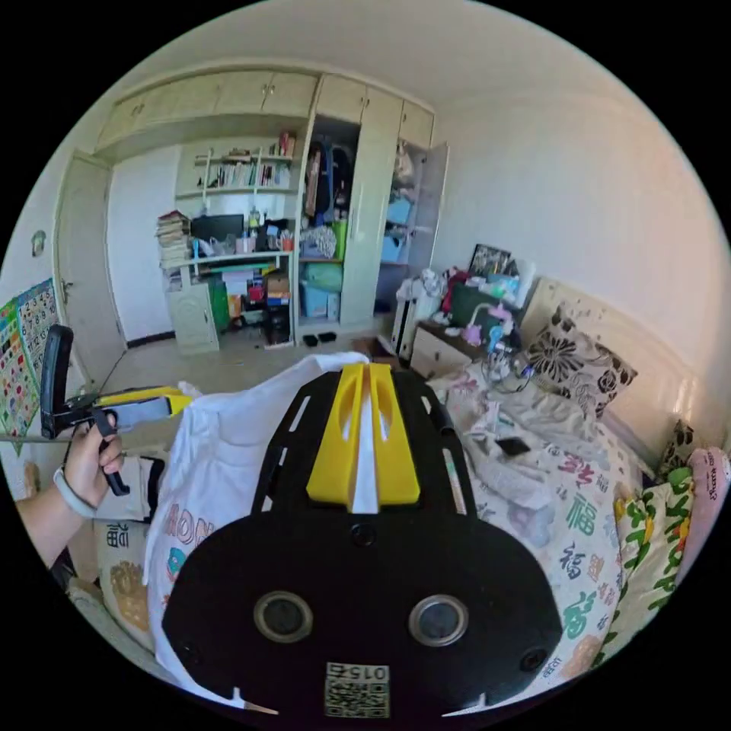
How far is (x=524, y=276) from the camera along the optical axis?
1327 mm

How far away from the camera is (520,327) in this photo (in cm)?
140.9

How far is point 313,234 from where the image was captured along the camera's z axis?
1946mm

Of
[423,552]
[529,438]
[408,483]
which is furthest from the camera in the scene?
[529,438]

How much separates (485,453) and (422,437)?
685 millimetres

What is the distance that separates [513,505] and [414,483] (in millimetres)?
661

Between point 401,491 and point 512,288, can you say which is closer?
point 401,491

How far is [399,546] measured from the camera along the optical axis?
0.041 meters

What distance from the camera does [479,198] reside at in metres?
1.466

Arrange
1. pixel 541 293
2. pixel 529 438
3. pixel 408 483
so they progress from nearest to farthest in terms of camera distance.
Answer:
pixel 408 483
pixel 529 438
pixel 541 293

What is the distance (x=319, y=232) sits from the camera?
1.949 metres

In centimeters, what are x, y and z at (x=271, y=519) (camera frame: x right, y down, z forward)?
(-2.4, 4.0, 4.6)

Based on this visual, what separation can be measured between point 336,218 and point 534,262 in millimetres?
1979

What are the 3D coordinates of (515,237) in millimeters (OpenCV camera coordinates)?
(1292, -1109, 1330)

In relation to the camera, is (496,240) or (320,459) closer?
(320,459)

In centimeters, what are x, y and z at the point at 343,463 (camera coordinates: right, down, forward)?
(-0.7, 3.2, 6.8)

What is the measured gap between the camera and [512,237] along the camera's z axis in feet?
4.430

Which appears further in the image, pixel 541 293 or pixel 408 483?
pixel 541 293

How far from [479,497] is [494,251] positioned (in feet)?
6.295

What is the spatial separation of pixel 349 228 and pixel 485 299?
5.023 feet

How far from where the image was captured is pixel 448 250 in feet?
6.397

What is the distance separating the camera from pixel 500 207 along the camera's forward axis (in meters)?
1.334

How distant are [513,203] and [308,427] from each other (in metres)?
2.264
